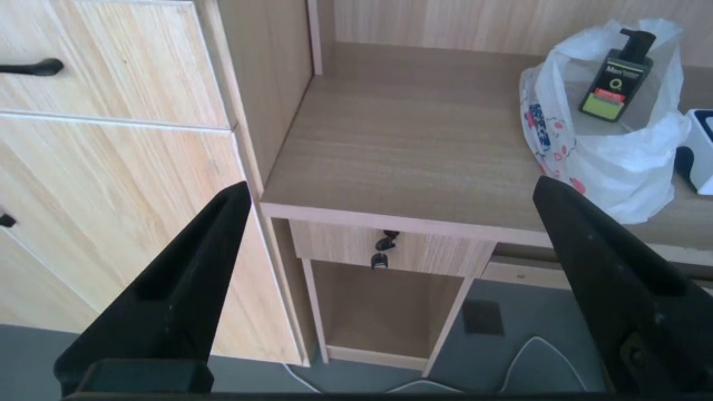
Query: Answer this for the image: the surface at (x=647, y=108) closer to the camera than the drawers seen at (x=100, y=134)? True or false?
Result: False
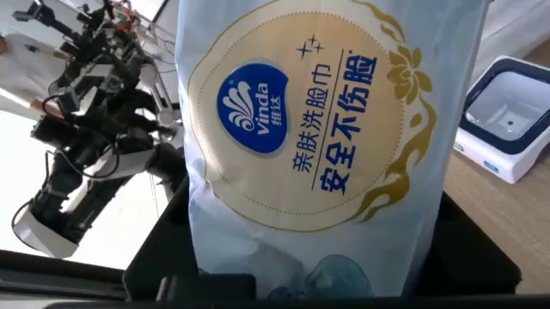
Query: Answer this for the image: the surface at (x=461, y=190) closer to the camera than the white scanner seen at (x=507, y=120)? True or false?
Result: False
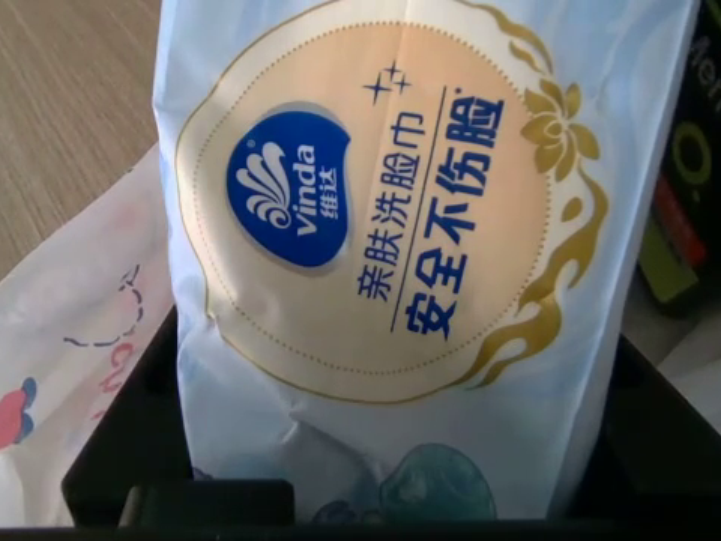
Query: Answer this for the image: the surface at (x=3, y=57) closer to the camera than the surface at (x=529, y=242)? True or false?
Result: False
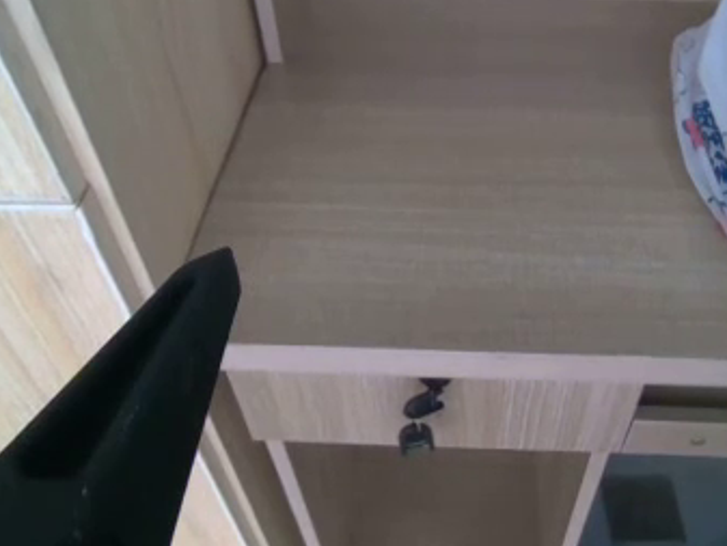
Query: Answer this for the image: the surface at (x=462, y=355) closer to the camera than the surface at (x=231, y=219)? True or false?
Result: True
